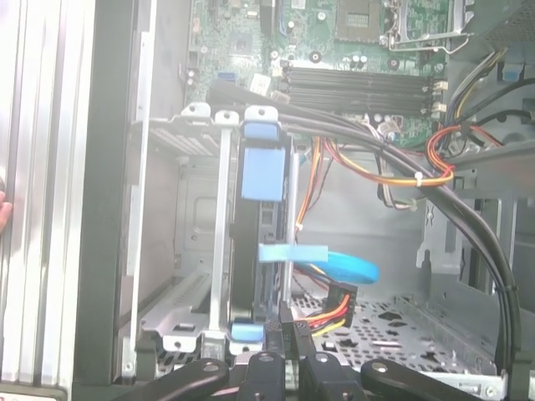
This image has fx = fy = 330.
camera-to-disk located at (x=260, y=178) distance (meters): 0.173
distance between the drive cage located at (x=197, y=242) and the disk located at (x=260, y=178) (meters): 0.175
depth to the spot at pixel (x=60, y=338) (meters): 0.330
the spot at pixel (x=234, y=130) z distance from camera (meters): 0.179
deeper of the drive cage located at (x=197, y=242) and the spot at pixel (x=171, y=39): drive cage located at (x=197, y=242)
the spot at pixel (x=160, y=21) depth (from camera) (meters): 0.241
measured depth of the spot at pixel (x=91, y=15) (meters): 0.326
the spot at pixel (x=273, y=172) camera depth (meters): 0.173
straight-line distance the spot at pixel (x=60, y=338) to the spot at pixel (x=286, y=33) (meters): 0.374
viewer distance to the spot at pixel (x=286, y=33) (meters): 0.309
